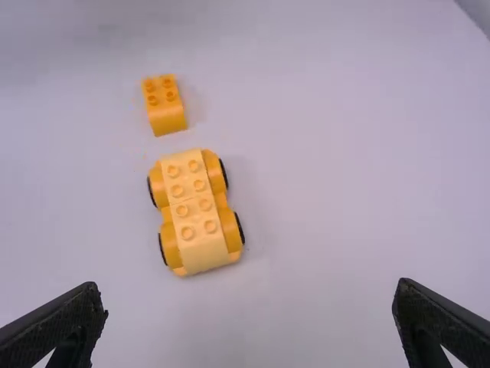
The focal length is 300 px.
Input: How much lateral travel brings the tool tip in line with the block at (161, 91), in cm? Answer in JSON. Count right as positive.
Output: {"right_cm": -8}
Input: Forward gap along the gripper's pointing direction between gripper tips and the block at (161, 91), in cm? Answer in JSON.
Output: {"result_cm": 21}
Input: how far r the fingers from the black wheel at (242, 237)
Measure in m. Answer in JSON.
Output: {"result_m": 0.12}
